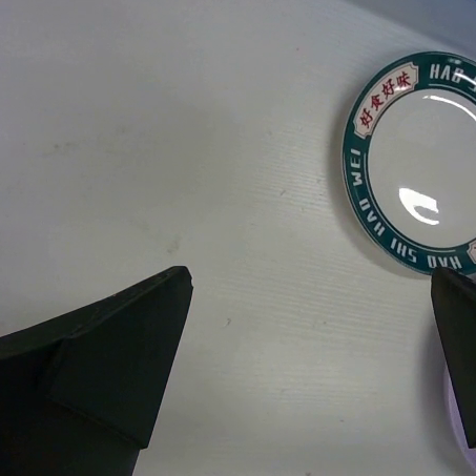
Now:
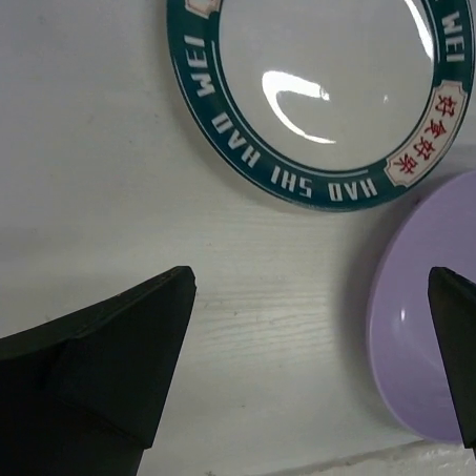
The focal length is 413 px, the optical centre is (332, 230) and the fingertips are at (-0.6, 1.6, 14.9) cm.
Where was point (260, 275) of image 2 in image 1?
[368, 318]
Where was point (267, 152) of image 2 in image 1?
[389, 228]
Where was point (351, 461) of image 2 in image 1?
out of view
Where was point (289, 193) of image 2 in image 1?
[401, 257]
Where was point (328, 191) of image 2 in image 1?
[427, 260]
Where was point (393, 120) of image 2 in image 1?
out of view
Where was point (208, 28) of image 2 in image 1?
[363, 145]
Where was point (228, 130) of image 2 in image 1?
[367, 209]
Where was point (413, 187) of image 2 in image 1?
out of view
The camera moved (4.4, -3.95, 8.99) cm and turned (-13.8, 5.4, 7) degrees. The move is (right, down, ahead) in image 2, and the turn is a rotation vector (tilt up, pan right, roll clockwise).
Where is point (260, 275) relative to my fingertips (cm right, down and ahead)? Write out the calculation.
Match in image 1: (368, 318)
Lens distortion: small
With the camera's turn undone = (368, 318) rotated by (13.8, -5.4, -7) degrees = (333, 215)
Disparity in x = 333 − 260 = 73 px
Pixels from centre = 333 − 332 = 1 px
Depth = (focal length × move right − pixels from centre × move ahead) ÷ disparity = (413 × 4.4 − 1 × 8.99) ÷ 73 = (1817.2 − 8.99) ÷ 73 = 1808.21 ÷ 73 = 24.8 cm
Right of the camera = (x − centre x) × depth ÷ focal length = (260 − 332) × 24.8 ÷ 413 = -4.3 cm
Down from the camera = (y − centre y) × depth ÷ focal length = (275 − 230) × 24.8 ÷ 413 = 2.7 cm
From the fingertips = (right, down, depth) − fingertips = (-4.3, 2.7, 24.8) − (-0.6, 1.6, 14.9) = (-3.7, 1.1, 9.9) cm
Would the fingertips close on that exact spot? no
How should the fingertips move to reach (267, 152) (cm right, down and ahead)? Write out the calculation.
Match in image 1: (389, 228)
Lens distortion: small
With the camera's turn undone = (389, 228) rotated by (13.8, -5.4, -7) degrees = (344, 122)
Disparity in x = 344 − 267 = 77 px
Pixels from centre = 344 − 332 = 12 px
Depth = (focal length × move right − pixels from centre × move ahead) ÷ disparity = (413 × 4.4 − 12 × 8.99) ÷ 77 = (1817.2 − 107.88) ÷ 77 = 1709.32 ÷ 77 = 22.2 cm
Right of the camera = (x − centre x) × depth ÷ focal length = (267 − 332) × 22.2 ÷ 413 = -3.5 cm
Down from the camera = (y − centre y) × depth ÷ focal length = (152 − 230) × 22.2 ÷ 413 = -4.2 cm
From the fingertips = (right, down, depth) − fingertips = (-3.5, -4.2, 22.2) − (-0.6, 1.6, 14.9) = (-2.9, -5.8, 7.3) cm
Would the fingertips close on that exact spot? no
